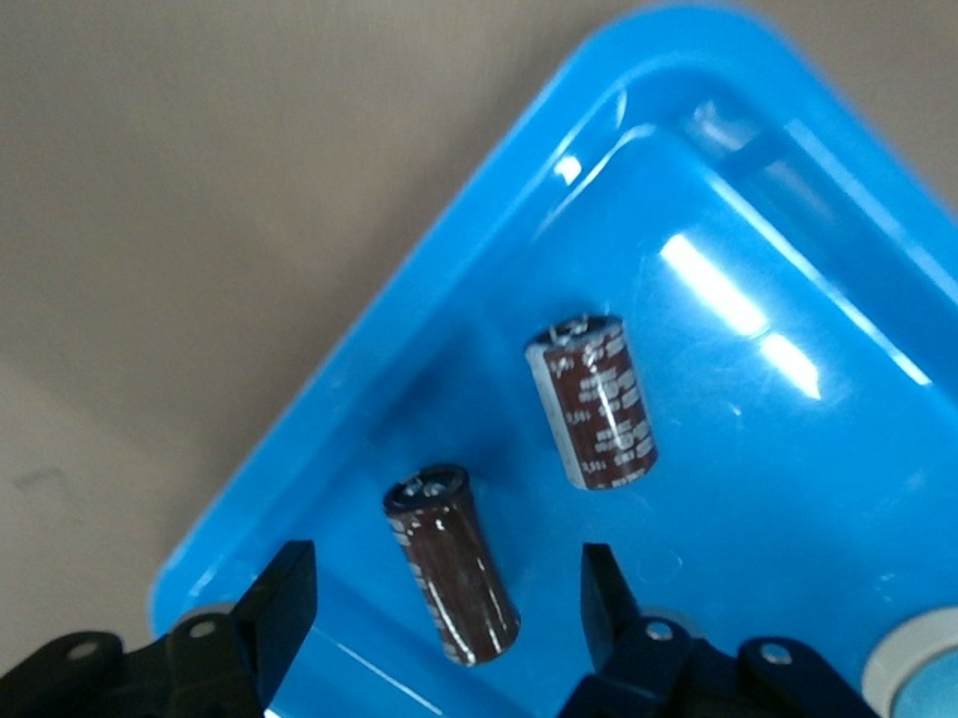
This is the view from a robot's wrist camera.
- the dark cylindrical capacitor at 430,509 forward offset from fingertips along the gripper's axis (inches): 0.6
